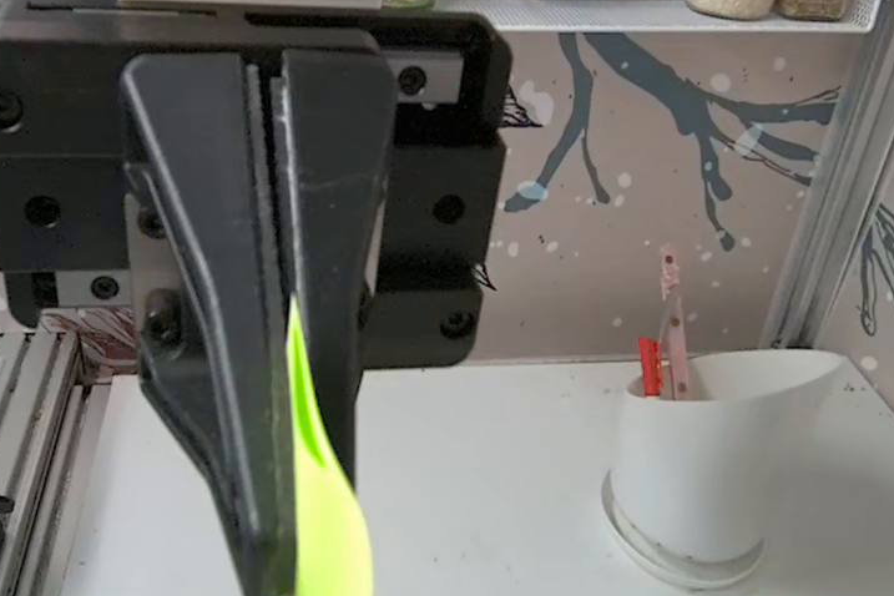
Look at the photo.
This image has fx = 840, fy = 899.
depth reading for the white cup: 53.3 cm
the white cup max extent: 16.2 cm
